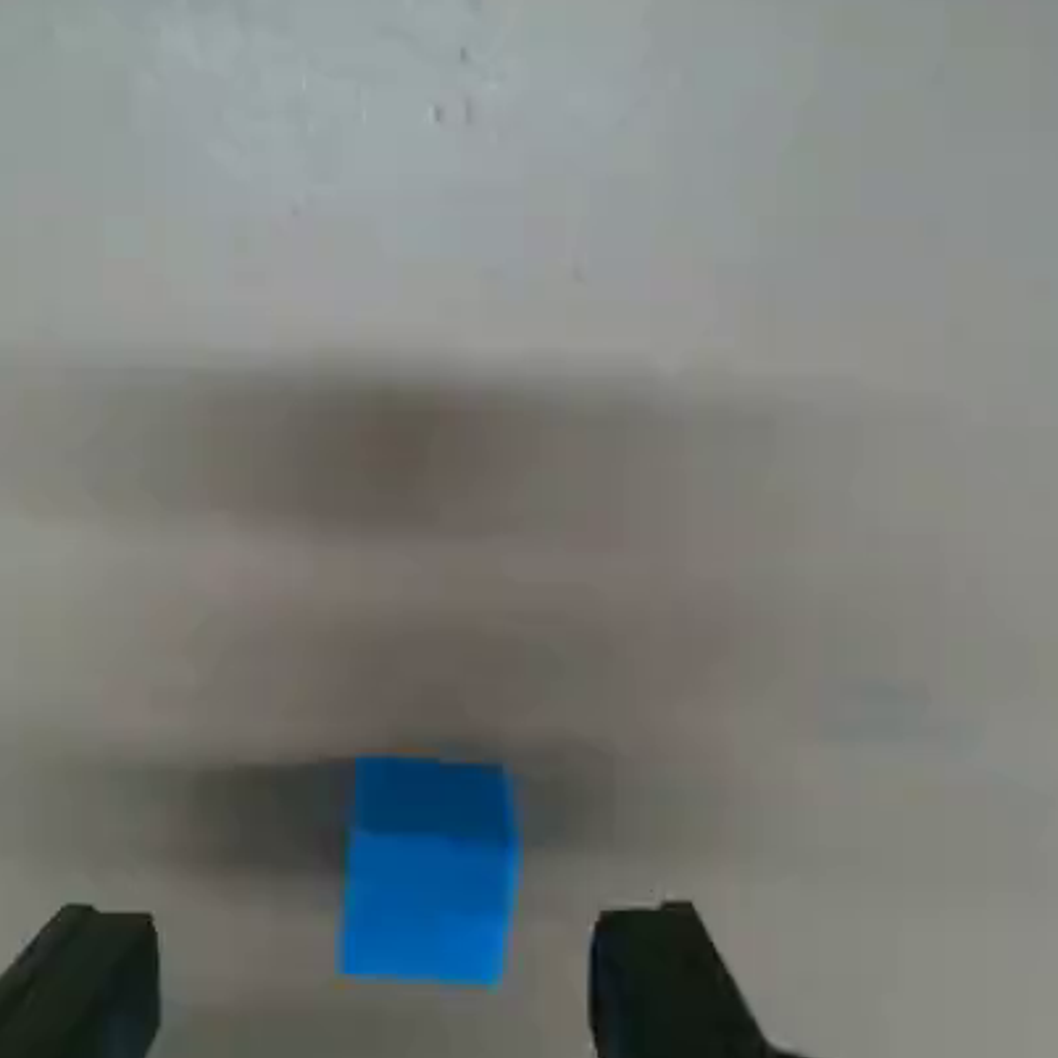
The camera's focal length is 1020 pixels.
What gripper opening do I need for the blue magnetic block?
3.5 cm.

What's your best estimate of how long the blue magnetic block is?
5.0 cm.

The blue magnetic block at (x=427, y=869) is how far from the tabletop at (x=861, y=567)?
11.9 cm.

